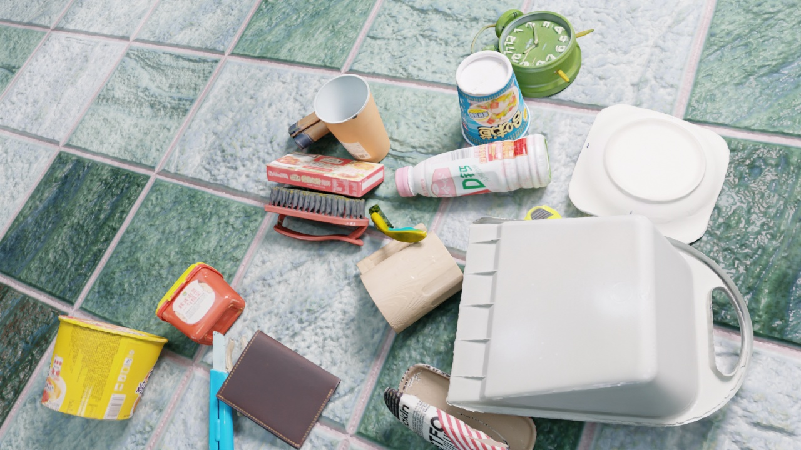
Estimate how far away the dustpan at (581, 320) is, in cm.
60.1
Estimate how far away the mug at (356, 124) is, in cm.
79.3
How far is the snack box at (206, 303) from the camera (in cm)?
76.9
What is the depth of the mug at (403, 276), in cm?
70.6
